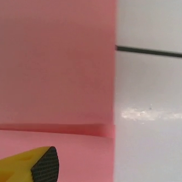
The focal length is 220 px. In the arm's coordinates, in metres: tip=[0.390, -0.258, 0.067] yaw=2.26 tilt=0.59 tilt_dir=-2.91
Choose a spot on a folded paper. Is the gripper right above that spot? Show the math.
Folded paper: at (38, 49)
Where the gripper would land: (96, 132)
Error right in the image ≈ -0.039 m
Error up in the image ≈ 0.056 m
Image right, in the arm's axes = (cos(yaw), sin(yaw)) = (cos(2.26), sin(2.26)) = (-0.636, 0.772)
Image up, in the arm's axes = (-sin(yaw), cos(yaw)) = (-0.772, -0.636)
Move = error right × image right + error up × image up = -0.039 × (-0.636, 0.772) + 0.056 × (-0.772, -0.636) = (-0.018, -0.066) m
New position = tip + move = (0.390, -0.258) + (-0.018, -0.066) = (0.372, -0.324) m
Distance to move = √((-0.018)² + (-0.066)²) = 0.068 m
Lined up (within 0.02 m)? 0.068 ≥ 0.02, so no
